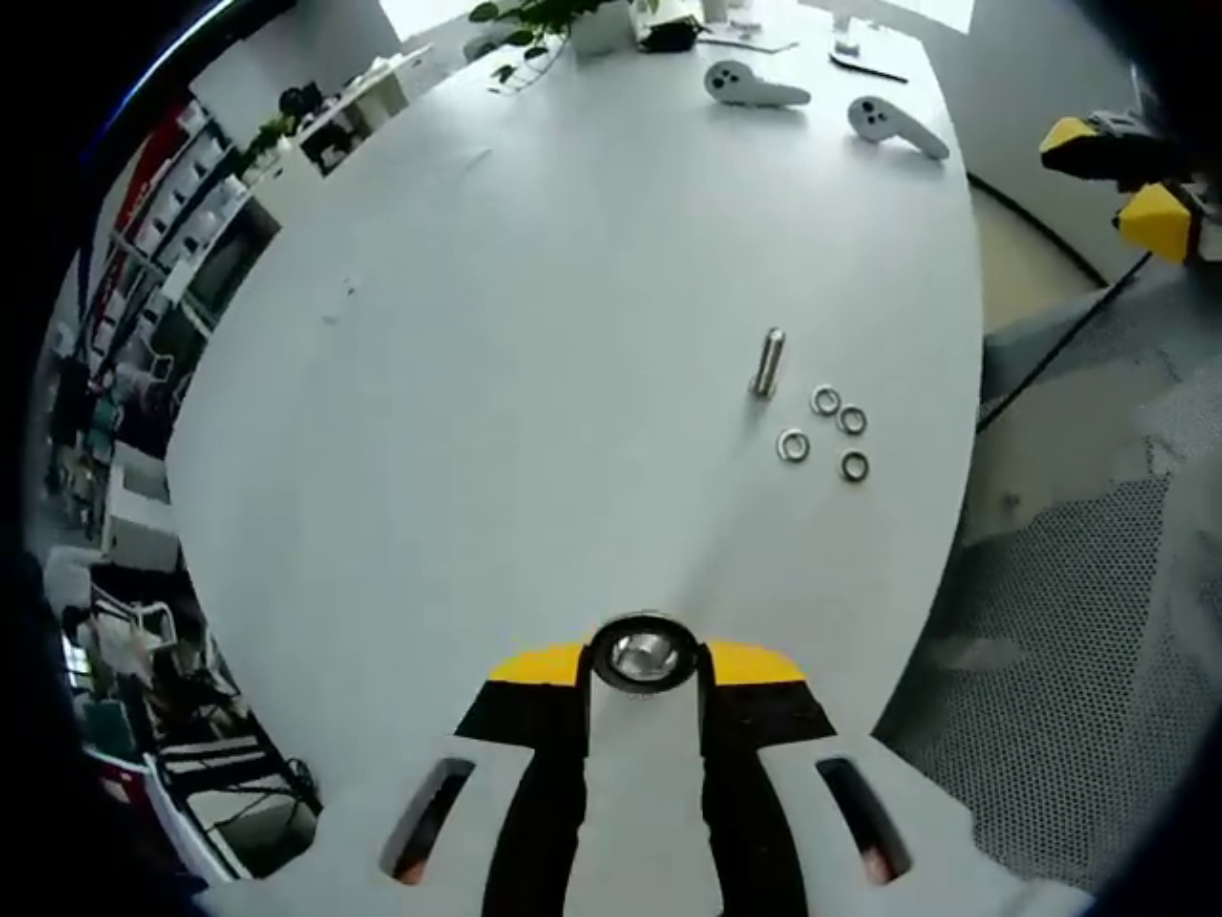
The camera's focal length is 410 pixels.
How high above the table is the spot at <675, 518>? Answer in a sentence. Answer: Its height is 0.0 inches.
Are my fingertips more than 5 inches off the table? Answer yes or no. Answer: no
